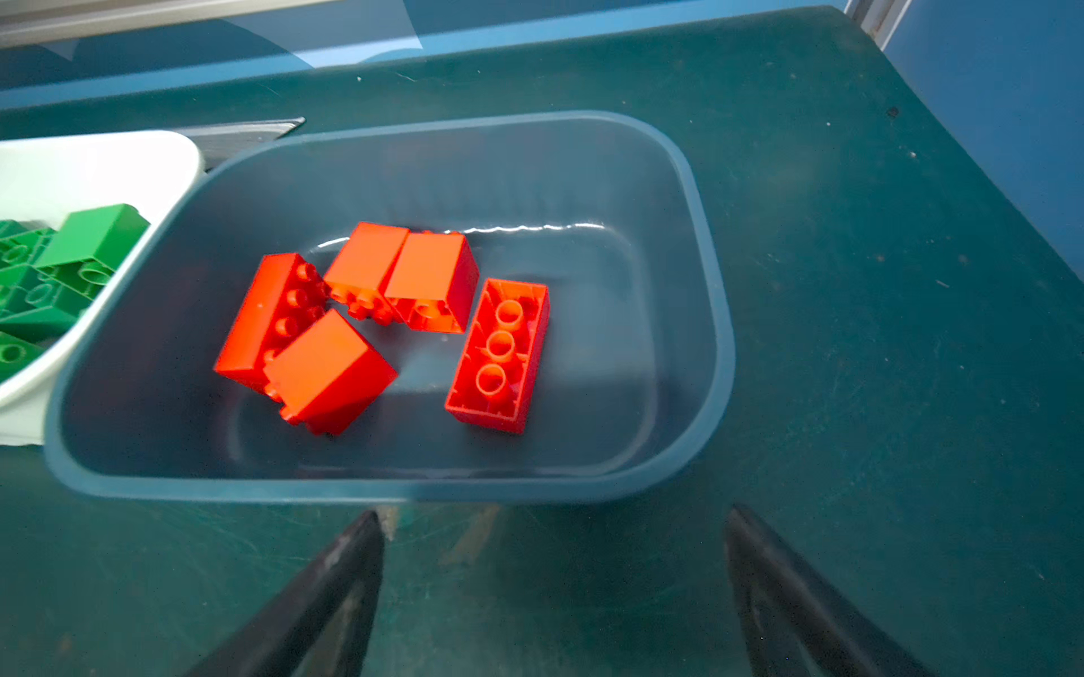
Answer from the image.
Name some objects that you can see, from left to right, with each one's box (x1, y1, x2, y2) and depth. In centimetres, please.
1. blue-gray plastic bin: [45, 112, 735, 503], 21.5 cm
2. red toy brick: [214, 253, 328, 393], 19.2 cm
3. red toy brick: [264, 310, 397, 434], 16.5 cm
4. red toy brick: [325, 223, 409, 326], 18.9 cm
5. red toy brick: [386, 233, 479, 333], 18.3 cm
6. red toy brick: [445, 279, 549, 434], 17.3 cm

